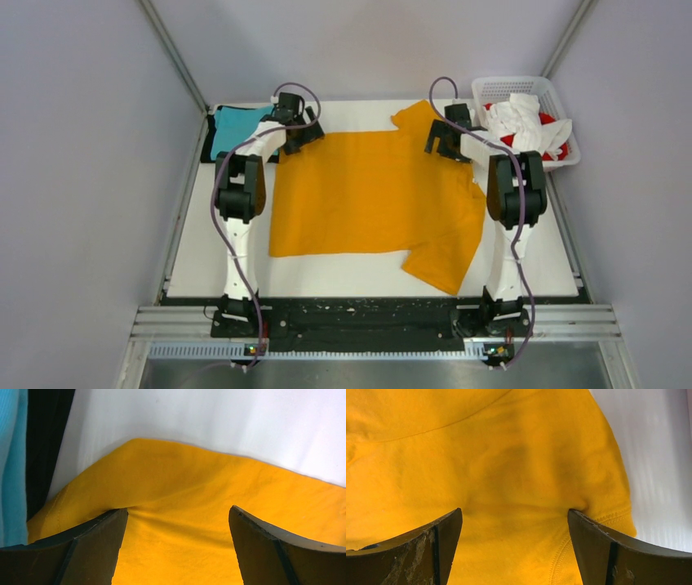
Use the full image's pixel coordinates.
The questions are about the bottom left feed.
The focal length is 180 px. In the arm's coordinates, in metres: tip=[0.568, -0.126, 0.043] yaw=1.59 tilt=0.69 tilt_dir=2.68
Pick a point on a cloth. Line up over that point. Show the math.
Cloth: at (183, 482)
Going straight down, the gripper lands at: (170, 503)
Gap right in the image ≈ 0.012 m
Gap up in the image ≈ 0.020 m
Image right, in the arm's axes = (cos(yaw), sin(yaw)) = (cos(1.59), sin(1.59)) = (-0.019, 1.000)
Image up, in the arm's axes = (-sin(yaw), cos(yaw)) = (-1.000, -0.019)
Move = gap right * image right + gap up * image up = 0.012 * (-0.019, 1.000) + 0.020 * (-1.000, -0.019) = (-0.020, 0.012) m
Goal = tip + move = (0.568, -0.126) + (-0.020, 0.012) = (0.548, -0.114) m
Length of the move = sqrt((-0.020)^2 + 0.012^2) = 0.023 m
Lined up already (within 0.02 m)? 0.023 >= 0.02, so no
